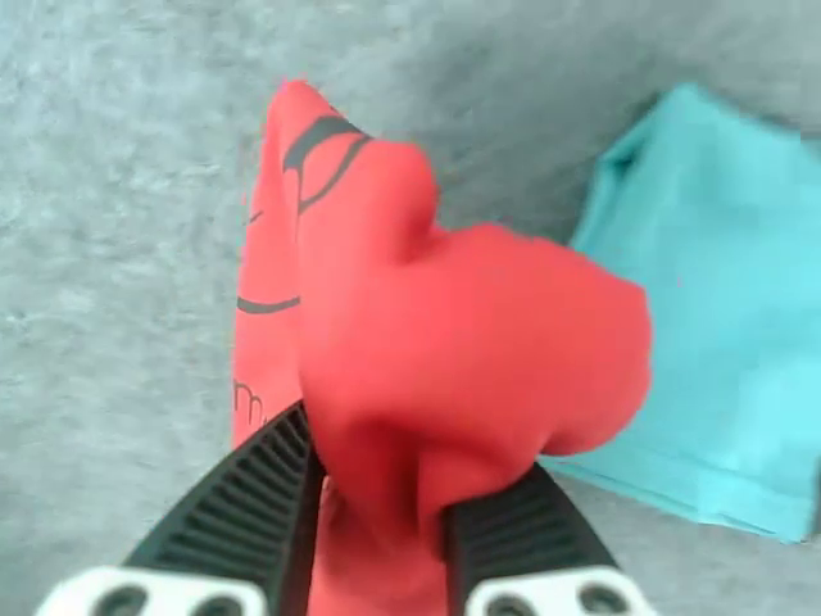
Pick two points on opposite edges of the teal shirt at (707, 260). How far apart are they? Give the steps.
Actual span ≈ 16.6 cm
Opposite edges: (675, 513), (728, 107)
Apparent span = √((728 - 675)² + (513 - 107)²) = 409 px
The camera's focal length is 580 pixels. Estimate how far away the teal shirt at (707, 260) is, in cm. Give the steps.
Distance from the camera = focal length · actual span / apparent span = 580 · 16.6 / 409 = 23.5 cm
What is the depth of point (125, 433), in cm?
27.5
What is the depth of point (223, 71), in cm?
26.2
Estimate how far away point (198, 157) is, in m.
0.265
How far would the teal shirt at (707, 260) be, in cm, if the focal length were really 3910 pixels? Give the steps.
Distance from the camera = focal length · actual span / apparent span = 3910 · 16.6 / 409 = 158.7 cm
